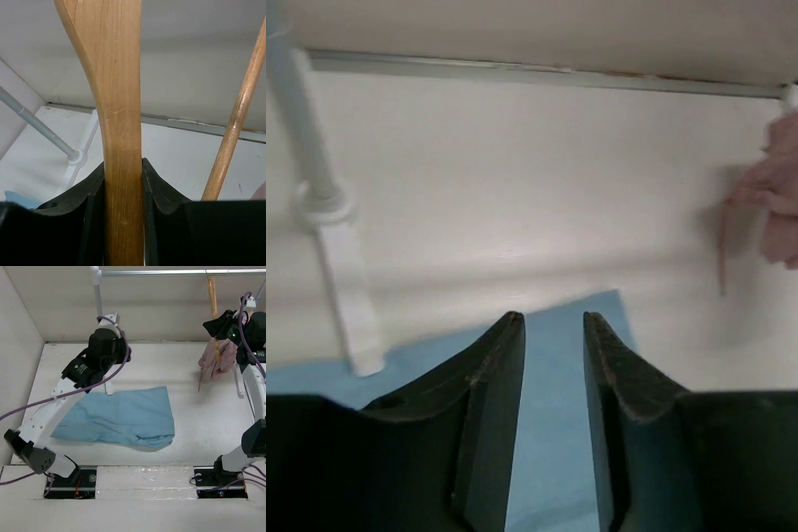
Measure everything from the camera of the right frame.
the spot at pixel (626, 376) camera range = 3 inches
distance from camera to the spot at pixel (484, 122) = 22 inches
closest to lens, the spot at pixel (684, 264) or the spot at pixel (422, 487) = the spot at pixel (422, 487)
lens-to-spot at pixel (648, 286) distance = 22 inches
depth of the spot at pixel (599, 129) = 24 inches
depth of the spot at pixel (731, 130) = 27 inches
